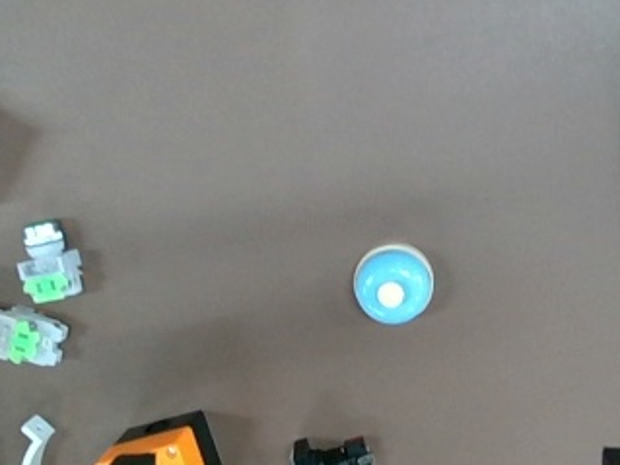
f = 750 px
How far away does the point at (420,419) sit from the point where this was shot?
Approx. 25.1 in
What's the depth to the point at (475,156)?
Approx. 22.9 in
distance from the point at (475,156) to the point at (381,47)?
Approx. 4.4 in
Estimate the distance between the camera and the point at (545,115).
Approx. 22.3 in
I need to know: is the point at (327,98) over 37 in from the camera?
No
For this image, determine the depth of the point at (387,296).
Approx. 22.8 in
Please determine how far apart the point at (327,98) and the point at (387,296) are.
Approx. 6.4 in
